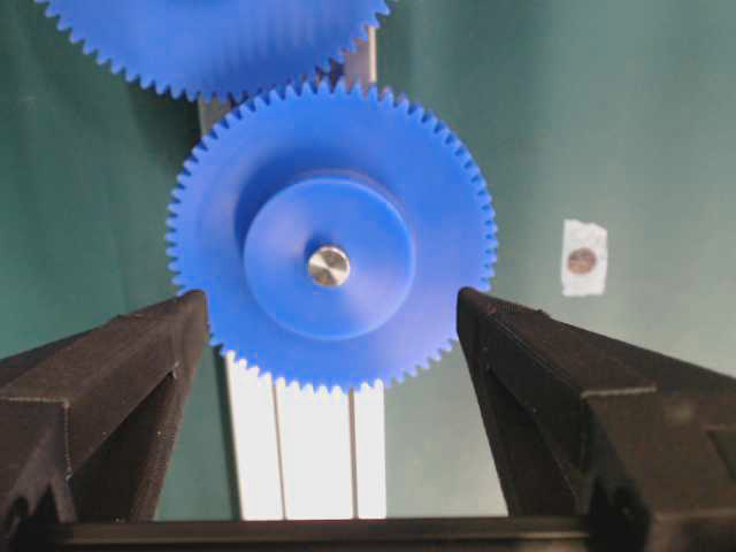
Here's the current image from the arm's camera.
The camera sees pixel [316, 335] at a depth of 21.7 centimetres.
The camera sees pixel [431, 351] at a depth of 22.2 centimetres.
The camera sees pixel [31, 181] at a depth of 28.9 centimetres.
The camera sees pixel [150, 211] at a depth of 29.2 centimetres.
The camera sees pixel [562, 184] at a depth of 28.6 centimetres.
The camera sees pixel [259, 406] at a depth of 29.9 centimetres.
